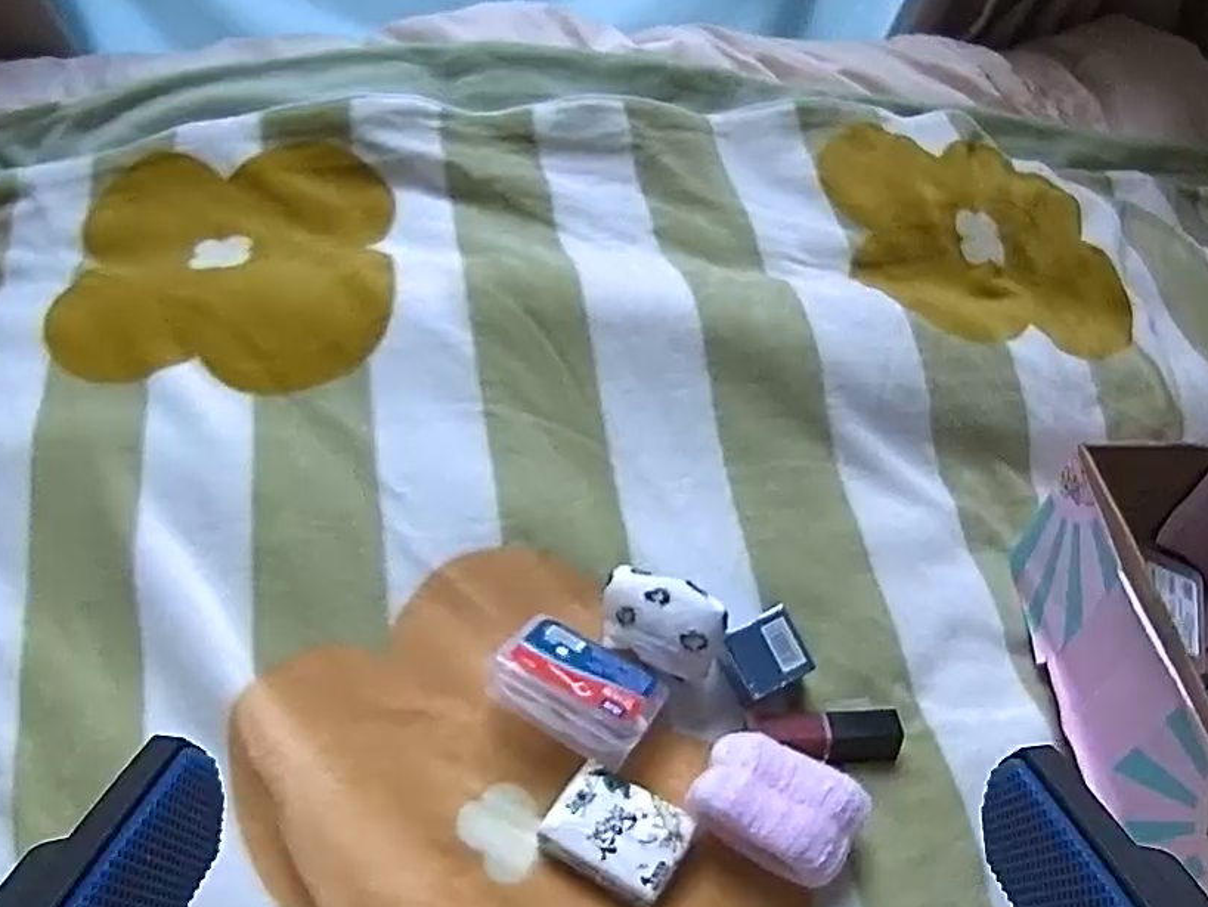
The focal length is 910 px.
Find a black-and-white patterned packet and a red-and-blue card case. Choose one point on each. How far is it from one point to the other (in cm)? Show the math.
Black-and-white patterned packet: pixel (615, 833), depth ≈ 39.5 cm
Red-and-blue card case: pixel (576, 696), depth ≈ 41.7 cm
Difference across the image ≈ 6.3 cm
Depth difference = 41.7 − 39.5 = 2.2 cm
Total distance = √(difference across the image² + depth difference²) = √(6.3² + 2.2²) = 6.7 cm
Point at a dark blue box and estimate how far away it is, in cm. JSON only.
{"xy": [767, 653], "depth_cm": 45.4}
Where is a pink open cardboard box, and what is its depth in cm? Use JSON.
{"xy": [1123, 687], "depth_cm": 40.9}
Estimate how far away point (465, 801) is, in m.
0.416
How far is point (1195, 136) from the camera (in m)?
0.810
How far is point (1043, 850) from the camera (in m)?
0.094
